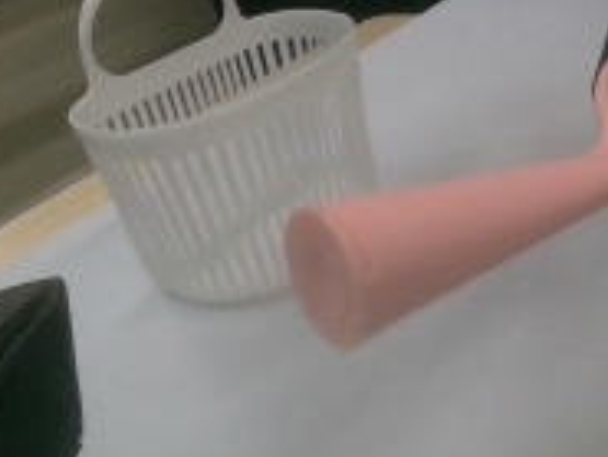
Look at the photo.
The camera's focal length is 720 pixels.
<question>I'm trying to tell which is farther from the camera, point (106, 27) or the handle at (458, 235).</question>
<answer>point (106, 27)</answer>
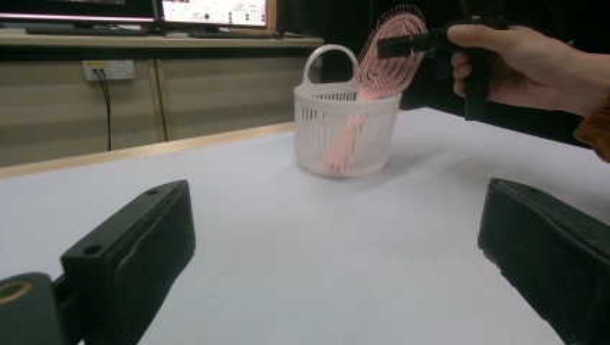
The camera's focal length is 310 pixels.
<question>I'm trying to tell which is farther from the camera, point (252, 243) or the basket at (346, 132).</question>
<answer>basket at (346, 132)</answer>
